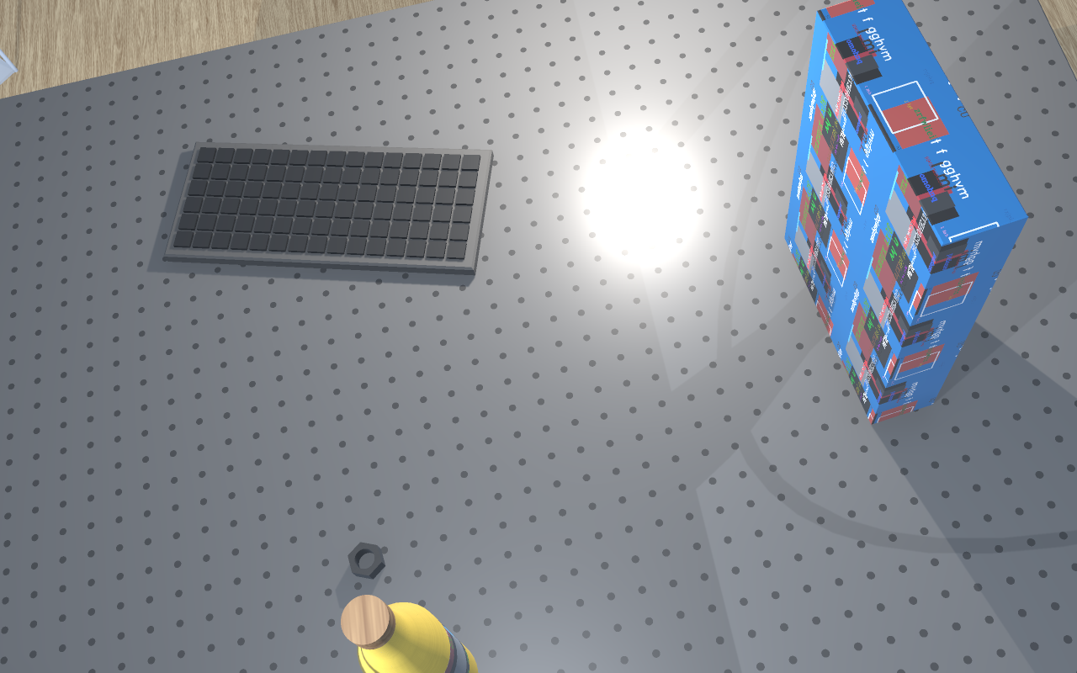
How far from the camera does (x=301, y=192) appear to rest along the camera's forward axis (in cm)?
109.3

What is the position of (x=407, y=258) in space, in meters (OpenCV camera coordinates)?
(-0.120, -0.071, 1.051)

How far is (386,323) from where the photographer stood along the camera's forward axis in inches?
40.99

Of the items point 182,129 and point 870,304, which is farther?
point 182,129

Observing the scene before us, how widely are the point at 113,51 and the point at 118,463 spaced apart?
161.3 cm

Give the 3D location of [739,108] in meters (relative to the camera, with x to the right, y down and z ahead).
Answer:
(0.191, -0.218, 1.092)

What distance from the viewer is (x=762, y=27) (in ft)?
3.70

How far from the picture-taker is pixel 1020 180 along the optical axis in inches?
40.29

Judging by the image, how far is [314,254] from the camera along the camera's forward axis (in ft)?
3.50

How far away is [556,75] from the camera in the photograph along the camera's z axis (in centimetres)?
113.5

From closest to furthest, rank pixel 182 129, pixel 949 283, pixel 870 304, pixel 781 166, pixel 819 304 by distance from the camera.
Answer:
pixel 949 283 → pixel 870 304 → pixel 819 304 → pixel 781 166 → pixel 182 129

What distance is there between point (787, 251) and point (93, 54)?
184.7 cm

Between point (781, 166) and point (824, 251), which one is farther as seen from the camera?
point (781, 166)

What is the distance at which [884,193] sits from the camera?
29.14 inches

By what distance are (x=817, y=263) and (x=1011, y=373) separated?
0.18 metres

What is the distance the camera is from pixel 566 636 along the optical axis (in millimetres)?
904

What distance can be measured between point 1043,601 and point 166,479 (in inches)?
28.57
